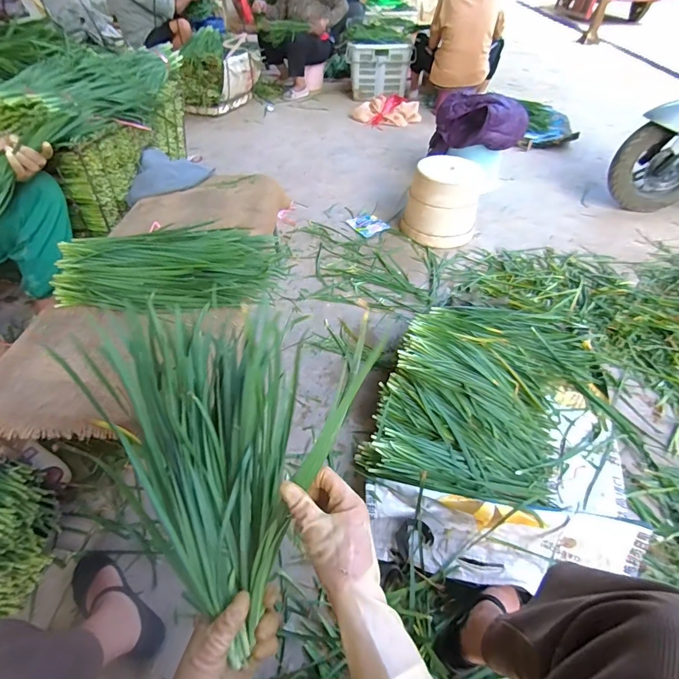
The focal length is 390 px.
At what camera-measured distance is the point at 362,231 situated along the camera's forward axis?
1.606 metres

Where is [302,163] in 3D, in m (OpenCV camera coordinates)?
(-0.201, -0.962, 2.104)

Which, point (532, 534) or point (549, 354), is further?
point (549, 354)

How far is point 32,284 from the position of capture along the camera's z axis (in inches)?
38.77

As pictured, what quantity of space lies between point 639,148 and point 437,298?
3.634ft

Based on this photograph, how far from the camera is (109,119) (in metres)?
0.984

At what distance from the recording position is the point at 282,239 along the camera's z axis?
5.064 ft

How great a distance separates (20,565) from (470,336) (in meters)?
1.061

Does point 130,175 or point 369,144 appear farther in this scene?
point 369,144

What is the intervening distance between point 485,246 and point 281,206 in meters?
0.823

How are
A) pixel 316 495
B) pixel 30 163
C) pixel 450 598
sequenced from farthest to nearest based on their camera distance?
1. pixel 30 163
2. pixel 450 598
3. pixel 316 495

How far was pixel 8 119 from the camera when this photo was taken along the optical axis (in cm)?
84.8

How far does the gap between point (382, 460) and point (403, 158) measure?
185.0cm

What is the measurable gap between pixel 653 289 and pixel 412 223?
0.855 m

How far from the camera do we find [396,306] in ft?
4.190

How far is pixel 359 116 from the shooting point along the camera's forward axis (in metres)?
2.551

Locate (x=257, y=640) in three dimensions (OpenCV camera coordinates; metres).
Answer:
(-0.076, 0.279, 0.357)

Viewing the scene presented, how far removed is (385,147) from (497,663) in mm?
2362

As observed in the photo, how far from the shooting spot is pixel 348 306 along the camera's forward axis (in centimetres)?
127.6

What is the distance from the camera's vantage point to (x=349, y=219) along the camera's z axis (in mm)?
1667

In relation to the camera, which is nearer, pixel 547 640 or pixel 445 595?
pixel 547 640

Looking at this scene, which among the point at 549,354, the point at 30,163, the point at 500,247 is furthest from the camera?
the point at 500,247

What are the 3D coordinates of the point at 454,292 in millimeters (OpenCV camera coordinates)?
(394, -162, 1321)
